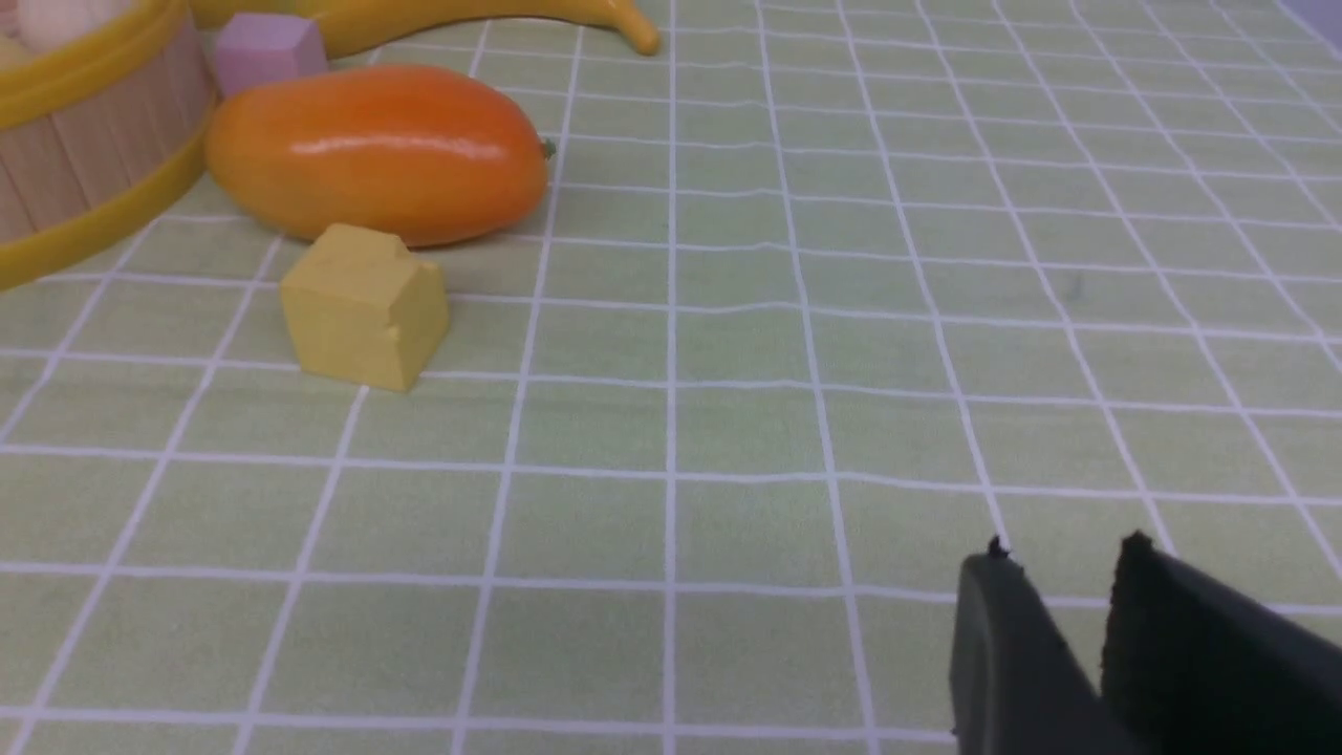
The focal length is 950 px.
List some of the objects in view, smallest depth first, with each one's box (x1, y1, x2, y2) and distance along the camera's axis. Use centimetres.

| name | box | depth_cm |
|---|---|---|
| yellow wooden block | [280, 224, 450, 392] | 27.6 |
| orange toy vegetable | [205, 65, 553, 247] | 31.9 |
| round wooden bowl | [0, 0, 217, 290] | 32.2 |
| purple block | [215, 13, 329, 96] | 38.2 |

